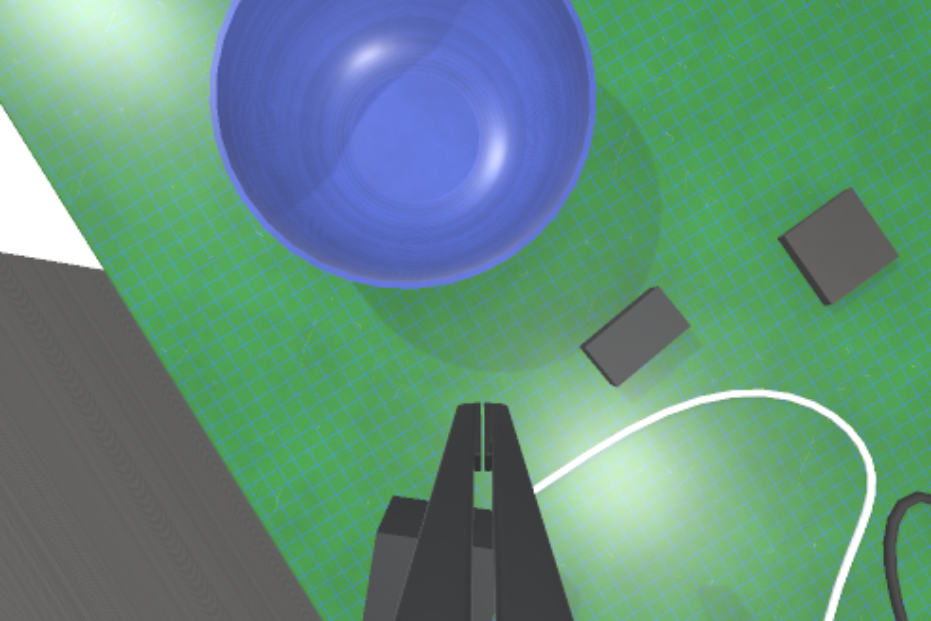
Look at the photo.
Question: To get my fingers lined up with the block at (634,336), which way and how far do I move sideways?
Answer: Looks like 8.1 cm to the right.

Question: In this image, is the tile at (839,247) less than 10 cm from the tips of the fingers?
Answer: No

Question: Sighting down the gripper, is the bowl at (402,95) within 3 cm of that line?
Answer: No

